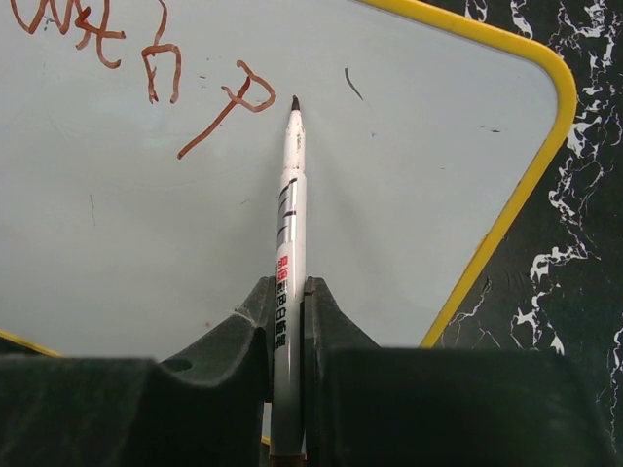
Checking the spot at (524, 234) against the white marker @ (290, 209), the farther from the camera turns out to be the spot at (524, 234).
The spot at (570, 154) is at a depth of 420 millimeters.
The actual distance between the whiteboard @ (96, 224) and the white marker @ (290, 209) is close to 136 millimeters.
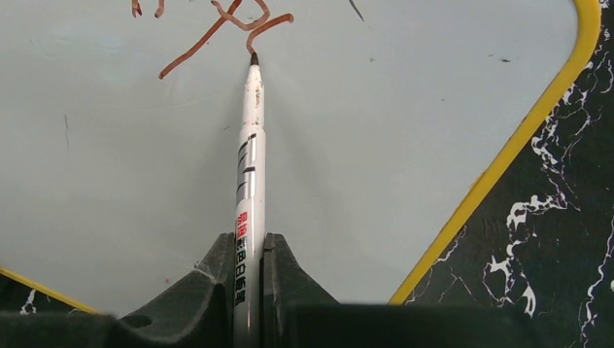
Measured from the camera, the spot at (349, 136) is 177 millimeters away.
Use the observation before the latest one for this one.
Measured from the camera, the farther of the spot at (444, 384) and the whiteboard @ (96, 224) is the whiteboard @ (96, 224).
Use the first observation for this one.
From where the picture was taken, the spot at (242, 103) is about 176 millimeters away.
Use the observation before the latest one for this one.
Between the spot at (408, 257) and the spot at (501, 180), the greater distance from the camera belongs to the spot at (408, 257).
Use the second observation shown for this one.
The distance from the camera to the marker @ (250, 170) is 144 millimeters.
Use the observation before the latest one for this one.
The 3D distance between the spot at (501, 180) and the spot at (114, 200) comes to 183 millimeters.
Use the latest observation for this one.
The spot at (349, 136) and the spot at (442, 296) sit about 236 millimeters from each other.
